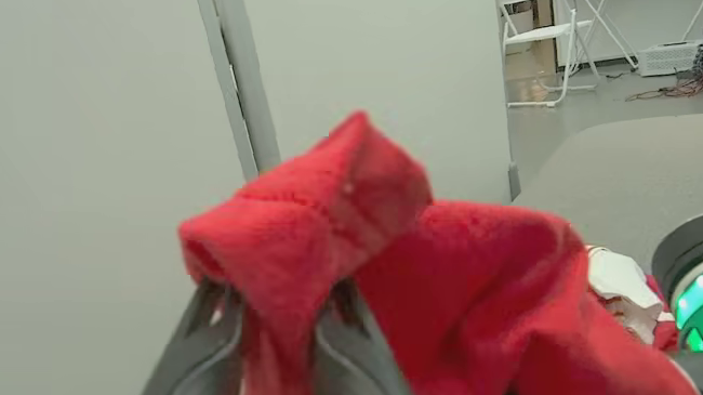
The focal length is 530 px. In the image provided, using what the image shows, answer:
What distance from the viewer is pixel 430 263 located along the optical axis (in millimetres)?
118

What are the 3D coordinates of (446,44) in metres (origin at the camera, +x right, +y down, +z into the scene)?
(0.209, -0.343, 1.258)

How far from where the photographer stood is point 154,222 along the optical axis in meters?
0.62

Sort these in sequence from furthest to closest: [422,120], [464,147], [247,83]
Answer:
[464,147]
[422,120]
[247,83]

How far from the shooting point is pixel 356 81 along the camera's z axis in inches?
38.25

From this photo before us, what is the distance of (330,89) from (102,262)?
0.50m

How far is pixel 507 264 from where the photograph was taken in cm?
12.8

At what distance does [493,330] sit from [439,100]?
45.24 inches

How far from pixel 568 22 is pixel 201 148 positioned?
3409mm

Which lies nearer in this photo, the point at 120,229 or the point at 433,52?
the point at 120,229

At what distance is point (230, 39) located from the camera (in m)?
0.72

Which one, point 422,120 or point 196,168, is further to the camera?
point 422,120

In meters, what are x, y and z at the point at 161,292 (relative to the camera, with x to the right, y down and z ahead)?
(-0.234, 0.118, 0.623)

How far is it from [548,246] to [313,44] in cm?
78.9

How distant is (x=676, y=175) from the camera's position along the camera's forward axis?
933 mm

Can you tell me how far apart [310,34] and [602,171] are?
57.2cm

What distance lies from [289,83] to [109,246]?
0.39 meters

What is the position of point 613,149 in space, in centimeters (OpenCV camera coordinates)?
(50.9, -9.1, 113.0)

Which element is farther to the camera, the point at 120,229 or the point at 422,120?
the point at 422,120

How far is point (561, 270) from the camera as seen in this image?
0.14 meters

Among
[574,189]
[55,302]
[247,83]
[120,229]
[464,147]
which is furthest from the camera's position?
[464,147]

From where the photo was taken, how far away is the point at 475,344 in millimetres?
125

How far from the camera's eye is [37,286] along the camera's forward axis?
0.49 metres
